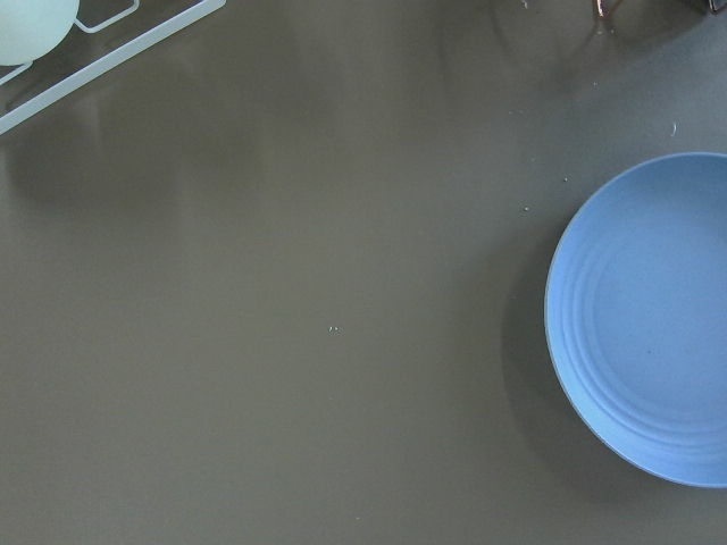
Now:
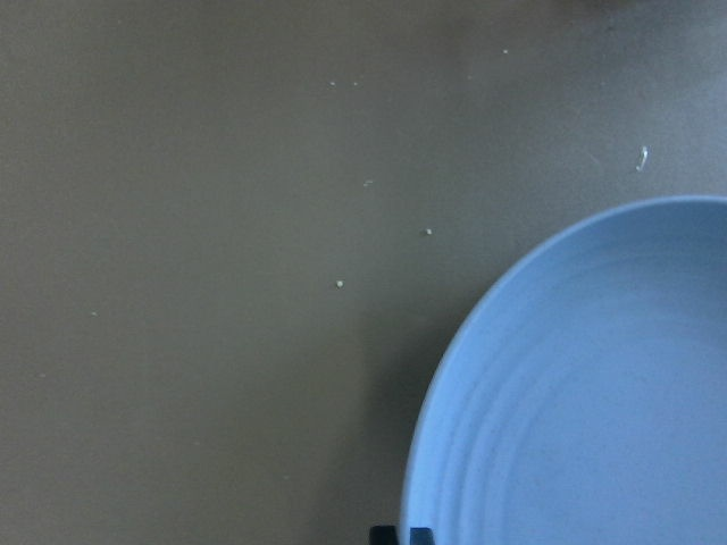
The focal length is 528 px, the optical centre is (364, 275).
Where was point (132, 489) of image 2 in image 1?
[446, 307]
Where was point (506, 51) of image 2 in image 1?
[595, 83]
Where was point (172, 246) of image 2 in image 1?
[447, 199]
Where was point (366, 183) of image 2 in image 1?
[532, 159]
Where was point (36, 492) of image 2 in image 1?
[407, 310]
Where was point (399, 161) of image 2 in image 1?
[547, 147]
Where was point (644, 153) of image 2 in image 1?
[674, 127]
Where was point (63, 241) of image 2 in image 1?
[400, 202]
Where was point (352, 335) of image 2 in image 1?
[534, 232]
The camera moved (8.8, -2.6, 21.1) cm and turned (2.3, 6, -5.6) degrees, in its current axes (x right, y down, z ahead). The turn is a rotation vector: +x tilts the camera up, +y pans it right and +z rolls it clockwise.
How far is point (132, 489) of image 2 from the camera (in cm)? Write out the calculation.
Match in image 1: (446, 307)
Lens distortion: small
Without the rotation = (446, 307) rotated by (-2.3, -6, 5.6) degrees = (386, 333)
Disparity in x = 386 - 132 = 254 px
Pixels from centre = 386 - 364 = 22 px
Depth = (focal length * move right - pixels from centre * move ahead) / disparity = (528 * 8.8 - 22 * 21.1) / 254 = (4646.4 - 464.2) / 254 = 4182.2 / 254 = 16.5 cm
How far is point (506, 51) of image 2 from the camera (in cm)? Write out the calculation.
Match in image 1: (595, 83)
Lens distortion: small
Without the rotation = (595, 83) rotated by (-2.3, -6, 5.6) degrees = (545, 133)
Disparity in y = 133 - 51 = 82 px
Pixels from centre = 133 - 275 = -142 px
Depth = (focal length * move down - pixels from centre * move ahead) / disparity = (528 * (-2.6) - (-142) * 21.1) / 82 = (-1372.8 - (-2996.2)) / 82 = 1623.4 / 82 = 19.8 cm
